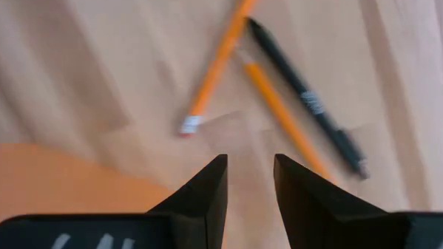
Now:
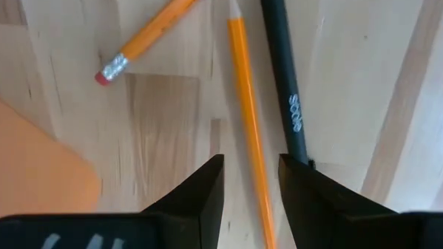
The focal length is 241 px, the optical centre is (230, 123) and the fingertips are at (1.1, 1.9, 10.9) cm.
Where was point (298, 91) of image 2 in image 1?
[310, 89]
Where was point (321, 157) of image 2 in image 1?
[348, 124]
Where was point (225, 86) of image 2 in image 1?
[261, 107]
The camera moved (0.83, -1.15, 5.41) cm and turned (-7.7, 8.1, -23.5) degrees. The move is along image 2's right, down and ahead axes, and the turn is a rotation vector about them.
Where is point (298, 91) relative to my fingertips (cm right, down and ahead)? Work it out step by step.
Same point in image 1: (310, 89)
Lens distortion: small
Corrected for the turn = (310, 89) rotated by (7.7, -8.1, 23.5) degrees = (289, 86)
Parallax in x = 289 - 298 = -9 px, too small to triangulate
Depth: about 11.3 cm
Right of the camera = (x - centre x) * depth / focal length = (298 - 230) * 11.3 / 241 = 3.2 cm
Down from the camera = (y - centre y) * depth / focal length = (91 - 123) * 11.3 / 241 = -1.5 cm
From the fingertips = (right, down, depth) - fingertips = (3.2, -1.5, 11.3) - (1.1, 1.9, 10.9) = (2.1, -3.4, 0.4) cm
Between the fingers? no
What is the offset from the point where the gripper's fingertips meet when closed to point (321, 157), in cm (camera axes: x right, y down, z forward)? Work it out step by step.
Same point in image 1: (348, 124)
Lens distortion: small
Corrected for the turn = (348, 124) rotated by (7.7, -8.1, 23.5) degrees = (306, 131)
Parallax in y = 131 - 157 = -26 px
Pixels from centre = 131 - 123 = 8 px
Depth = (focal length * move down - pixels from centre * move ahead) / parallax = (241 * (-1.15) - 8 * 5.41) / (-26) = (-277.15 - 43.28) / (-26) = -320.43 / (-26) = 12.3 cm
Right of the camera = (x - centre x) * depth / focal length = (321 - 230) * 12.3 / 241 = 4.6 cm
Down from the camera = (y - centre y) * depth / focal length = (157 - 123) * 12.3 / 241 = 1.7 cm
From the fingertips = (right, down, depth) - fingertips = (4.6, 1.7, 12.3) - (1.1, 1.9, 10.9) = (3.5, -0.2, 1.4) cm
Between the fingers? maybe
